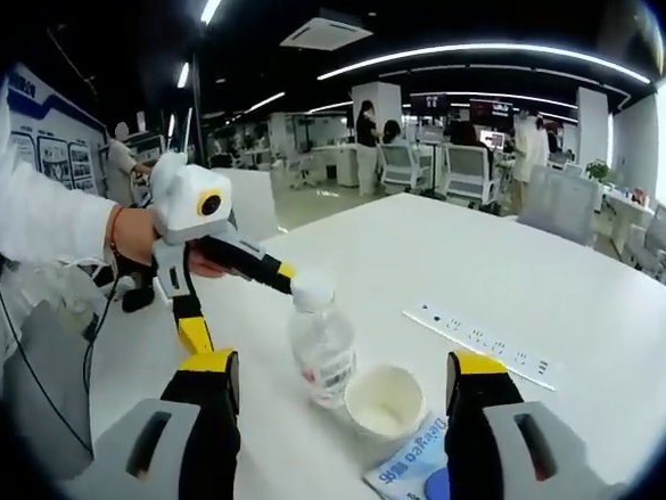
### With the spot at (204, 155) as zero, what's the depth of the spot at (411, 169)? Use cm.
about 205.6 cm

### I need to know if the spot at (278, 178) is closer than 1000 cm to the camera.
yes

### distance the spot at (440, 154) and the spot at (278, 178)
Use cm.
about 316.3 cm

